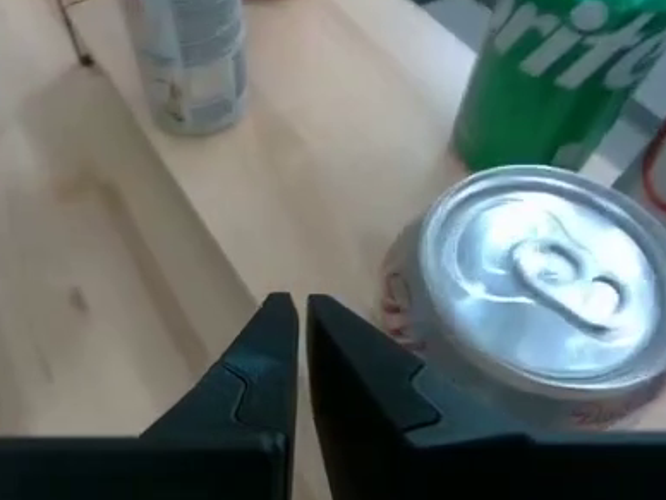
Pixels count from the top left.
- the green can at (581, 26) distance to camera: 20.4 cm.
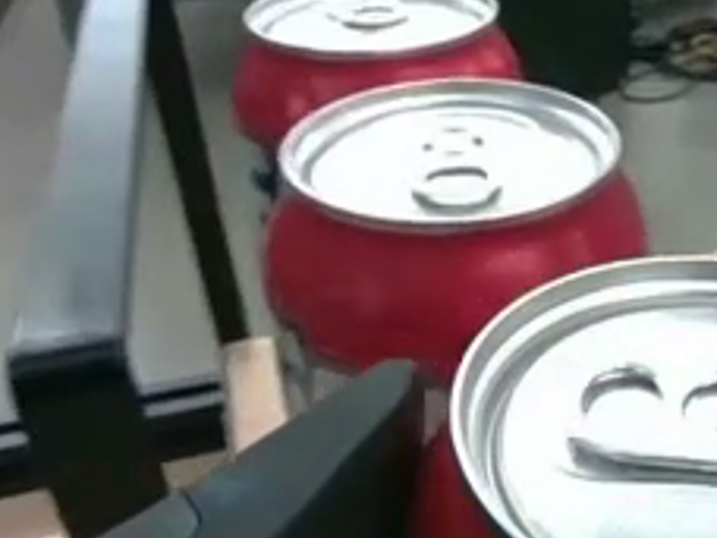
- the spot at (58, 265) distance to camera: 12.8 cm.
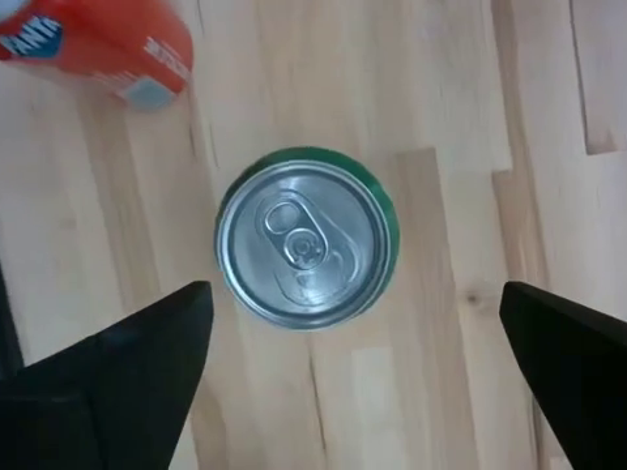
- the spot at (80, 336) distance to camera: 27.3 cm.
